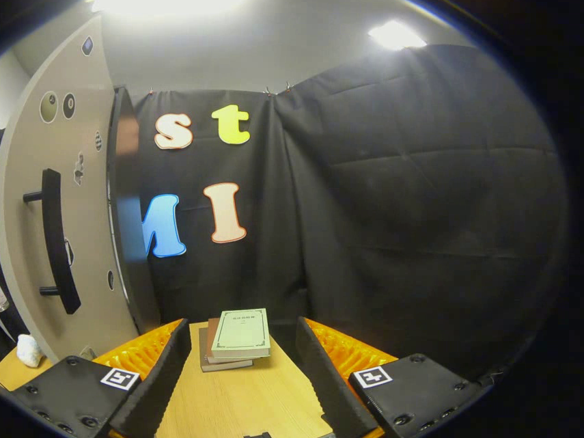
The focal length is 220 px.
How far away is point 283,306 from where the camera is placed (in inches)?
37.96

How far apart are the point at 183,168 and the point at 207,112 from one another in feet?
1.231

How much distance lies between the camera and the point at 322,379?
80 mm

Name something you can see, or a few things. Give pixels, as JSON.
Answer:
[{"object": "bench", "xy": [231, 404]}, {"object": "door", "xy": [43, 206]}]

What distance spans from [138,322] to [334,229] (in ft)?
2.617

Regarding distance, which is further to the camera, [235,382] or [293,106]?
[293,106]

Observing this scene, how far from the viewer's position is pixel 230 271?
0.898 metres

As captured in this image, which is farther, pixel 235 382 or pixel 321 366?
pixel 235 382

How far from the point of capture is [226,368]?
1.647ft

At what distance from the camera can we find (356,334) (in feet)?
2.696

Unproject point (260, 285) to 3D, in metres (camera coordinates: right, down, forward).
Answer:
(-0.138, 0.356, 0.965)

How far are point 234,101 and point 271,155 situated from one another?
16.40 inches

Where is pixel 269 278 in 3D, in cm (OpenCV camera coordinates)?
(-9.7, 31.0, 96.2)

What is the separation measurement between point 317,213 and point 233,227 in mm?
365

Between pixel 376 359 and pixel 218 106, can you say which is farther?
pixel 218 106

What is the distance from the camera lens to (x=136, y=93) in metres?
0.789

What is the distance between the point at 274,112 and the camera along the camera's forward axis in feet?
3.355

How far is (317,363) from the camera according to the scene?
92 millimetres
